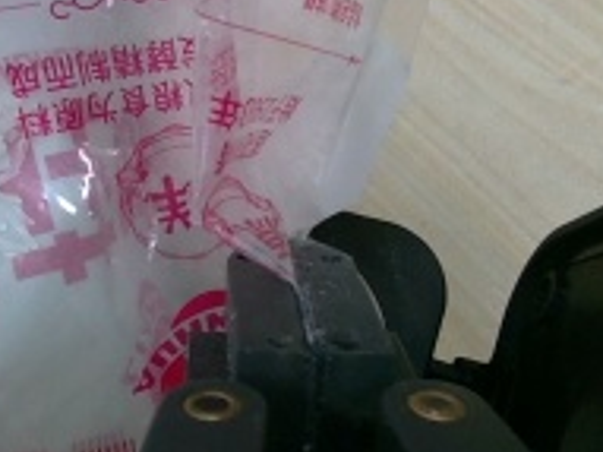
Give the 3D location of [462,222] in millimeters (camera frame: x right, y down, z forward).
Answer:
(53, -1, 239)

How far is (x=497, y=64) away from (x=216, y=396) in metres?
0.21

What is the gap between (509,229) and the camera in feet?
0.77

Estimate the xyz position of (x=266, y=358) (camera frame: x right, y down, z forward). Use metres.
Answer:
(-0.004, 0.016, 0.081)

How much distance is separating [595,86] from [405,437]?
209mm

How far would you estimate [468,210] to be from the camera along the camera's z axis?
24.0 cm

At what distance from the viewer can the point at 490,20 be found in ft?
0.85

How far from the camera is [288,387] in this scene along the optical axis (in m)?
0.08

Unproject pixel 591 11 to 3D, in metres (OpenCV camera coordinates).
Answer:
(0.099, -0.074, 0.253)

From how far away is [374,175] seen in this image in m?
0.25

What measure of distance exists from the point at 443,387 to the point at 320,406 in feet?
0.05

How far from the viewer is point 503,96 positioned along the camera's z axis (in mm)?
249

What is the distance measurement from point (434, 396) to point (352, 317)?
1.7 centimetres

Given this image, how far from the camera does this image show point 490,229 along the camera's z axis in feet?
0.78

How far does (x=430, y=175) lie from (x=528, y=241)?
39mm

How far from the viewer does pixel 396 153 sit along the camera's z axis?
0.25m

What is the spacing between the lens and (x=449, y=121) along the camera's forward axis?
25.0 centimetres
